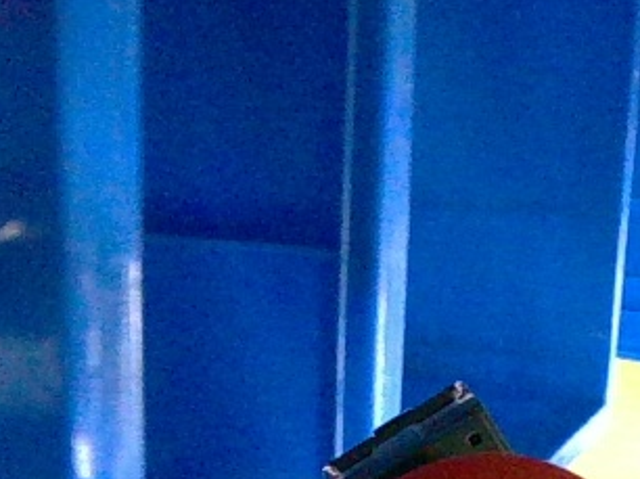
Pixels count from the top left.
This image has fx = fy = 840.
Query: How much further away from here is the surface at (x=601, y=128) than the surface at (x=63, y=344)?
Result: About 0.378 m further away.
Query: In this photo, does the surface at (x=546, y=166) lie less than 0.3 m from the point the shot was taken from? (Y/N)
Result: N
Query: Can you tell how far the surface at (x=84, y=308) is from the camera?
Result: It's roughly 0.166 m from the lens.
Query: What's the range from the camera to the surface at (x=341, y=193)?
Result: The camera is 0.252 m from the surface at (x=341, y=193).
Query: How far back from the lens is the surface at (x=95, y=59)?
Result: It's about 0.164 m away.
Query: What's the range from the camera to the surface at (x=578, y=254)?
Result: I'd estimate 0.557 m.
